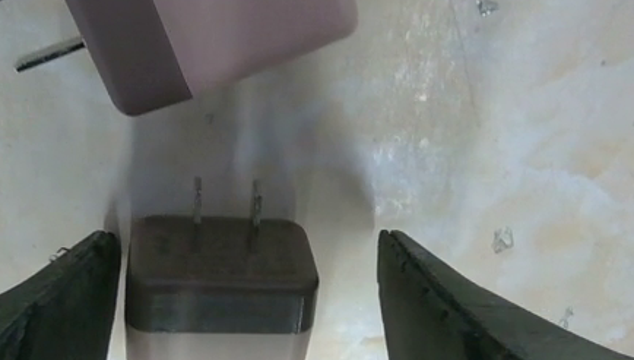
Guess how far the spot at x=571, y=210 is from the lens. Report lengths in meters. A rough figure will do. 0.17 m.
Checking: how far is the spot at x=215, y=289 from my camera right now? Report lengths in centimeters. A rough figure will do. 12 cm.
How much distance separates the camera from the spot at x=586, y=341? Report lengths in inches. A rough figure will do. 4 in.
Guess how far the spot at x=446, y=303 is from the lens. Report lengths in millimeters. 104 mm.
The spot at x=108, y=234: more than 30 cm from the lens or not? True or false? False.
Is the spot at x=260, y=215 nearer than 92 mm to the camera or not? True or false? False.
